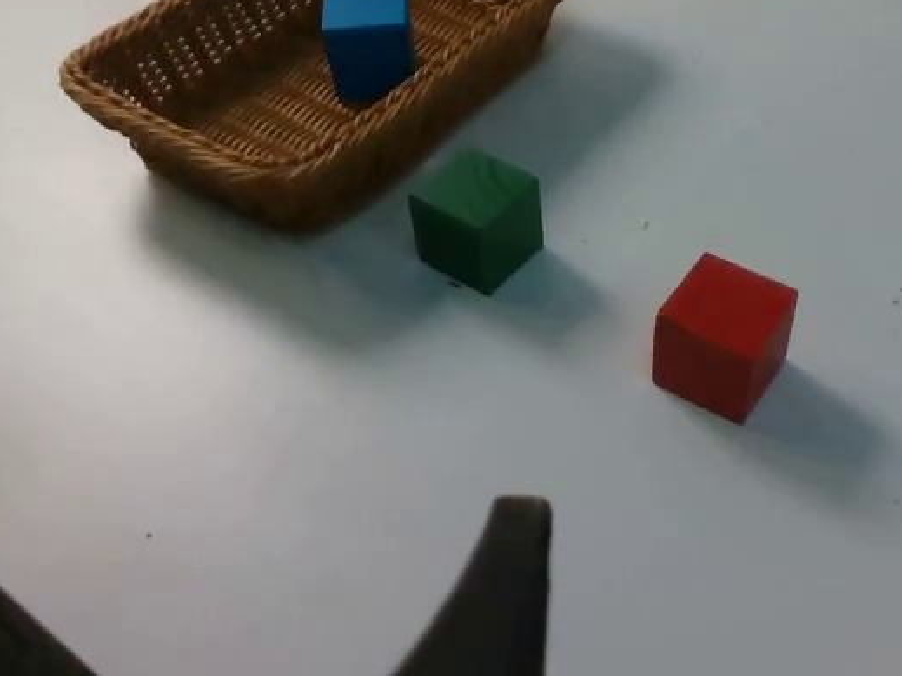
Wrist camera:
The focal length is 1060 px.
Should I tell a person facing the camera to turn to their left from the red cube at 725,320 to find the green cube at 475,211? No
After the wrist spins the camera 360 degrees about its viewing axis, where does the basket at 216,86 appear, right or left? Left
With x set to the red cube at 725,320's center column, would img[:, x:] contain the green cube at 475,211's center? No
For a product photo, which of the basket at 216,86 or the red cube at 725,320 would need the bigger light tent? The basket
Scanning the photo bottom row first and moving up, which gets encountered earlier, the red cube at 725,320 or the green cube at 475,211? The red cube
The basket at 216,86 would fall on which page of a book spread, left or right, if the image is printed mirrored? Right
